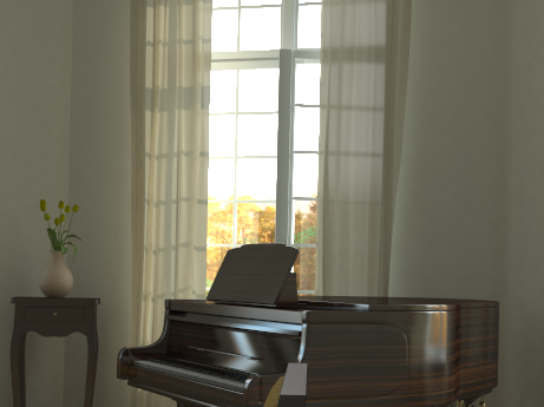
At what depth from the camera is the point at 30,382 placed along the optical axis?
6737 mm

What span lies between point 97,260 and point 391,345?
10.1ft

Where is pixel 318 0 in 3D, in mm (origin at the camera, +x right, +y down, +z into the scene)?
(298, -1306, 6827)

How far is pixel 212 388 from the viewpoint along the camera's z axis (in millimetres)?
4304

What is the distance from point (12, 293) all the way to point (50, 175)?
0.80m

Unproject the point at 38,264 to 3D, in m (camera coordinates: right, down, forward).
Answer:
(-1.51, 0.40, 6.80)

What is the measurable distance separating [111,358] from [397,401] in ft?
9.74

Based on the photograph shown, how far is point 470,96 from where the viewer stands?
617 cm

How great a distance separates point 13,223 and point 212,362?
8.09 ft

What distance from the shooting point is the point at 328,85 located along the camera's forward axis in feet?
20.3

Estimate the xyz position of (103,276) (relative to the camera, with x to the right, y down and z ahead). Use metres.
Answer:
(-1.09, 0.48, 6.80)

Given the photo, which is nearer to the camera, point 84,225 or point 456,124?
point 456,124

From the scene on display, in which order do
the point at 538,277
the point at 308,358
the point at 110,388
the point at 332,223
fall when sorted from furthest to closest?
1. the point at 110,388
2. the point at 332,223
3. the point at 538,277
4. the point at 308,358

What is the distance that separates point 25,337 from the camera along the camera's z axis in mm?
6598

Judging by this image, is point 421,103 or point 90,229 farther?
point 90,229

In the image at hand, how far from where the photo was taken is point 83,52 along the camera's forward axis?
6959mm

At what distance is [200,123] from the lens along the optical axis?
656 centimetres

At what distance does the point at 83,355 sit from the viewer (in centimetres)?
681

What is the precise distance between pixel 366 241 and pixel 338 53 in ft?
3.67

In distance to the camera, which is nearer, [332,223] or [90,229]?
[332,223]

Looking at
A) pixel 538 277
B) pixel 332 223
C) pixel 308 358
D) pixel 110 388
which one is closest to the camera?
pixel 308 358

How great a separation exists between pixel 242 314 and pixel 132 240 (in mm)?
2124

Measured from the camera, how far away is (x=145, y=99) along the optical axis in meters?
6.61
